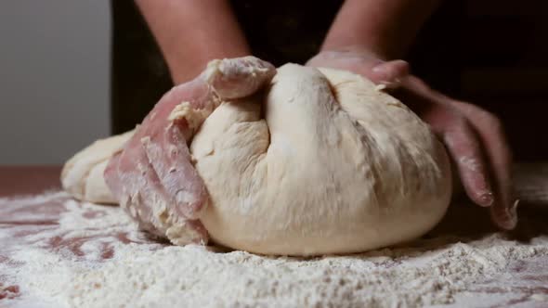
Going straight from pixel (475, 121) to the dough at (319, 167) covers 199 mm.
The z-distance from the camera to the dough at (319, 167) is 809 mm.
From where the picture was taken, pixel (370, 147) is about 830 mm away.
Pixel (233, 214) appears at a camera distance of 815 mm.
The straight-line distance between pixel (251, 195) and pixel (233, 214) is 23 mm.
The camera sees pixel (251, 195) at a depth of 815 mm.
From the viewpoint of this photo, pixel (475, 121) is 923 mm away.
